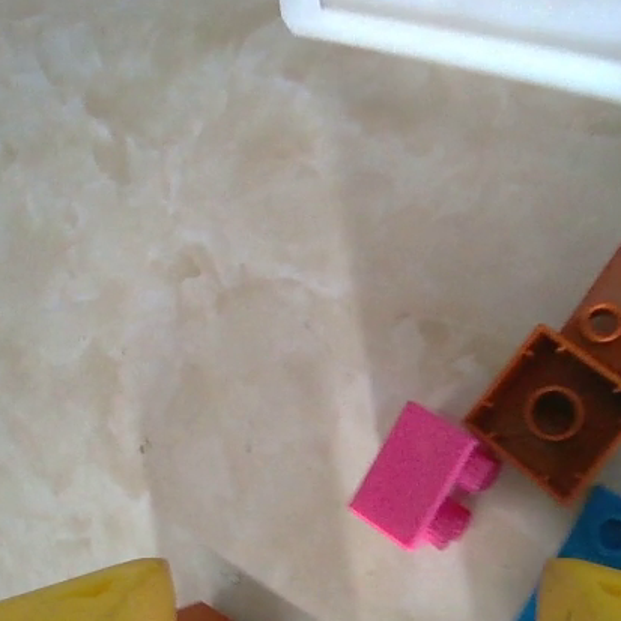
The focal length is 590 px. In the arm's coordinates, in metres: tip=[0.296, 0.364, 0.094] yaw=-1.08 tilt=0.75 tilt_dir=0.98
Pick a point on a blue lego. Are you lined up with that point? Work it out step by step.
Blue lego: at (615, 536)
Where the gripper would land, going straight down: (456, 547)
Gap right in the image ≈ 0.039 m
Gap up in the image ≈ 0.004 m
Image right, in the arm's axes = (cos(yaw), sin(yaw)) = (cos(-1.08), sin(-1.08)) = (0.471, -0.882)
Image up, in the arm's axes = (-sin(yaw), cos(yaw)) = (0.882, 0.471)
Move = gap right × image right + gap up × image up = 0.039 × (0.471, -0.882) + 0.004 × (0.882, 0.471) = (0.022, -0.033) m
Goal = tip + move = (0.296, 0.364) + (0.022, -0.033) = (0.318, 0.331) m
Distance to move = √(0.022² + (-0.033)²) = 0.040 m
Lined up (within 0.02 m)? 0.040 ≥ 0.02, so no
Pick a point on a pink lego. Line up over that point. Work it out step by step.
Pink lego: at (432, 463)
Where the gripper would land, going straight down: (456, 547)
Gap right in the image ≈ -0.001 m
Gap up in the image ≈ 0.021 m
Image right, in the arm's axes = (cos(yaw), sin(yaw)) = (cos(-1.08), sin(-1.08)) = (0.471, -0.882)
Image up, in the arm's axes = (-sin(yaw), cos(yaw)) = (0.882, 0.471)
Move = gap right × image right + gap up × image up = -0.001 × (0.471, -0.882) + 0.021 × (0.882, 0.471) = (0.018, 0.011) m
Goal = tip + move = (0.296, 0.364) + (0.018, 0.011) = (0.314, 0.375) m
Distance to move = √(0.018² + 0.011²) = 0.021 m
Lined up already (within 0.02 m)? 0.021 ≥ 0.02, so no
